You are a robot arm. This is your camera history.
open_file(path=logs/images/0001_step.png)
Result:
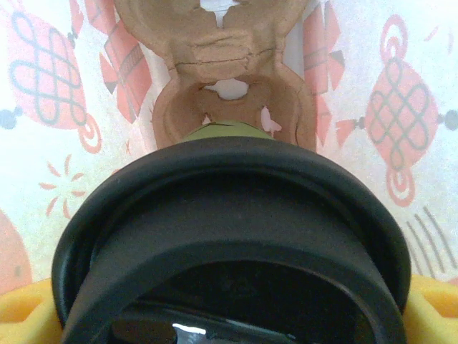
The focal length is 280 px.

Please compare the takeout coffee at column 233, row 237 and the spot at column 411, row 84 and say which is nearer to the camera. the takeout coffee at column 233, row 237
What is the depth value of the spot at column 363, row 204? approximately 6.2 centimetres
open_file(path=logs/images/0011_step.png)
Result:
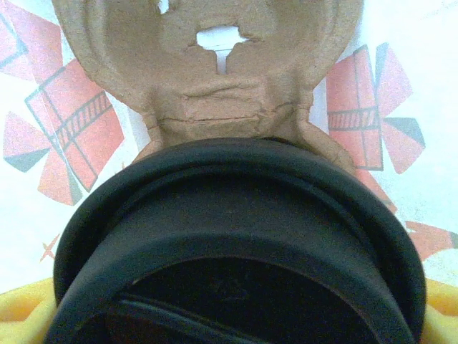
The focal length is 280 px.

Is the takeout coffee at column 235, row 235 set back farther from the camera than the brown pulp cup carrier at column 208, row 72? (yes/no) no
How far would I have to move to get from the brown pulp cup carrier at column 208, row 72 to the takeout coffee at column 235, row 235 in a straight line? approximately 9.5 centimetres
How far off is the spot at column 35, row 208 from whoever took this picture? approximately 17.6 centimetres
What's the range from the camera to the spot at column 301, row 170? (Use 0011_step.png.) approximately 6.9 centimetres
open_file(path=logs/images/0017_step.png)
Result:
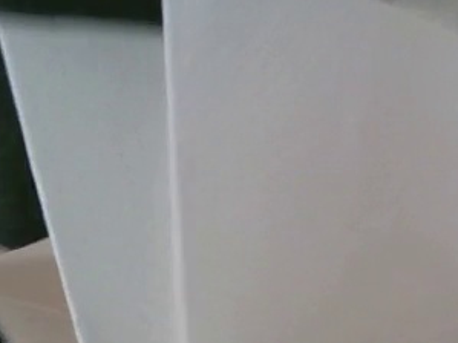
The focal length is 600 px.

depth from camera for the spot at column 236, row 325 approximately 7.6 centimetres
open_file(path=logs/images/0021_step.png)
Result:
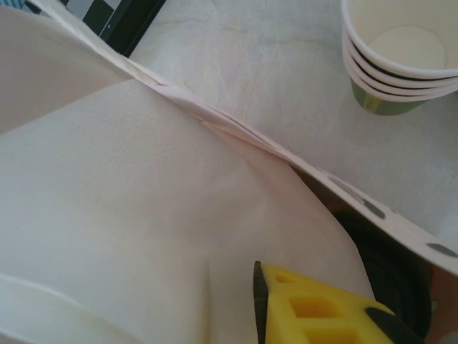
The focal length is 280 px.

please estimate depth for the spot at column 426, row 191 approximately 25.9 centimetres
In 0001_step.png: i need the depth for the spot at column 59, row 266 approximately 6.6 centimetres
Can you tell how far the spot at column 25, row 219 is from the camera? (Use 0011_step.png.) approximately 17.9 centimetres
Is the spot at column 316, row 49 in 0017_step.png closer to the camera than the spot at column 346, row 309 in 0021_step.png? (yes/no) no
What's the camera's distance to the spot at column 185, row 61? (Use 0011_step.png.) approximately 12.9 centimetres
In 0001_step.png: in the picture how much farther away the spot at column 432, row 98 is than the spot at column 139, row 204 approximately 14.9 centimetres
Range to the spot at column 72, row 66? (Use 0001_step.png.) approximately 20.5 centimetres
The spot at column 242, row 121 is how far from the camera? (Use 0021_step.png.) approximately 32.6 centimetres
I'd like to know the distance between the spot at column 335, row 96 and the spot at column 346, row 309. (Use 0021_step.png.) approximately 26.8 centimetres
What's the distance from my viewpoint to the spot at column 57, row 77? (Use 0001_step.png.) approximately 20.6 centimetres
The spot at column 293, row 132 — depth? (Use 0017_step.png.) approximately 8.5 centimetres
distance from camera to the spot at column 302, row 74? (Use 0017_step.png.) approximately 8.7 centimetres
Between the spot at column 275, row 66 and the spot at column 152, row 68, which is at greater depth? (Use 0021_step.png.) the spot at column 152, row 68
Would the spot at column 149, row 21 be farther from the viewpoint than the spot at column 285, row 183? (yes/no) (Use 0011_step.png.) yes
